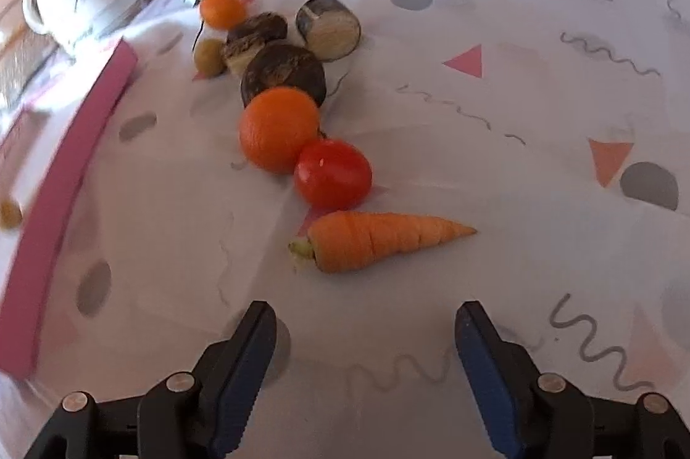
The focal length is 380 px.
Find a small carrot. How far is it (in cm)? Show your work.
Pixel: (343, 239)
Opposite edges: (289, 248), (462, 224)
Span in pixels = √((462 - 289)² + (248 - 224)²) = 175 px
Physical span ≈ 6.5 cm
Depth = focal length · physical span / span in pixels = 380 · 6.5 / 175 = 14.1 cm
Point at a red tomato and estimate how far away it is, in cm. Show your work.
Pixel: (333, 175)
Opposite edges: (294, 174), (371, 174)
Span in pixels = 371 - 294 = 77 px
Physical span ≈ 3.1 cm
Depth = focal length · physical span / span in pixels = 380 · 3.1 / 77 = 15.3 cm
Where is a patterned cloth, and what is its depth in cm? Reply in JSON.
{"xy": [642, 122], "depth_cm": 15.1}
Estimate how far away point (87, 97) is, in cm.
22.1
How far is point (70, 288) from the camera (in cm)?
16.2
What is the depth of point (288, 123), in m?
0.154
